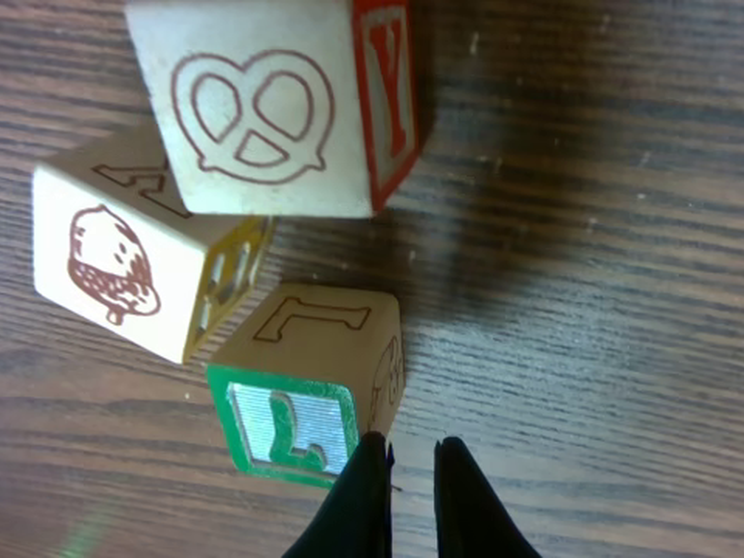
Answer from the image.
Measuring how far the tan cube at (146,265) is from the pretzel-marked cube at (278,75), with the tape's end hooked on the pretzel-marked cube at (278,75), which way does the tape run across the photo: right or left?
left

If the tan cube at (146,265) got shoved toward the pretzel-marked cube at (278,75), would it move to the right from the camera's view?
yes

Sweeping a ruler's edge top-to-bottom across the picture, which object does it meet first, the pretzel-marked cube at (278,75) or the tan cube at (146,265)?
the pretzel-marked cube

